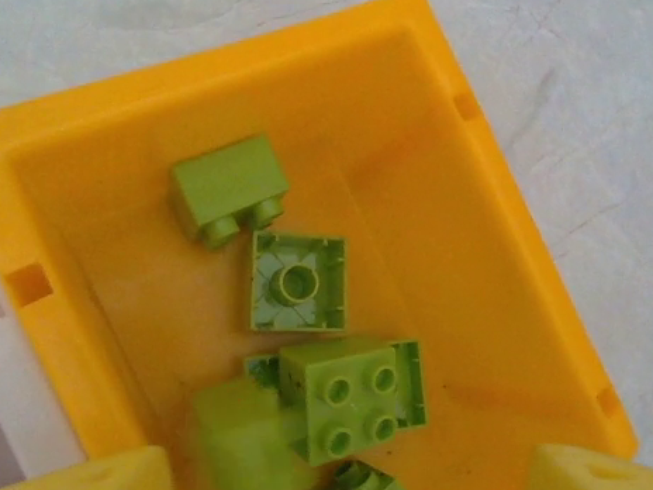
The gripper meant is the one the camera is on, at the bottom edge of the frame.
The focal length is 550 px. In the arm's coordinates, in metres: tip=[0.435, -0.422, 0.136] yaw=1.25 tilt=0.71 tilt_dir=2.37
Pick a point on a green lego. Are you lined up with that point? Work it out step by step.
Green lego: at (232, 185)
Going straight down, the gripper lands at: (255, 427)
Offset right in the image ≈ -0.010 m
Offset up in the image ≈ 0.071 m
Image right, in the arm's axes = (cos(yaw), sin(yaw)) = (cos(1.25), sin(1.25)) = (0.315, 0.949)
Image up, in the arm's axes = (-sin(yaw), cos(yaw)) = (-0.949, 0.315)
Move = offset right * image right + offset up * image up = -0.010 * (0.315, 0.949) + 0.071 * (-0.949, 0.315) = (-0.071, 0.013) m
New position = tip + move = (0.435, -0.422) + (-0.071, 0.013) = (0.364, -0.409) m
Distance to move = sqrt((-0.071)^2 + 0.013^2) = 0.072 m
Lined up (within 0.02 m)? 0.072 >= 0.02, so no
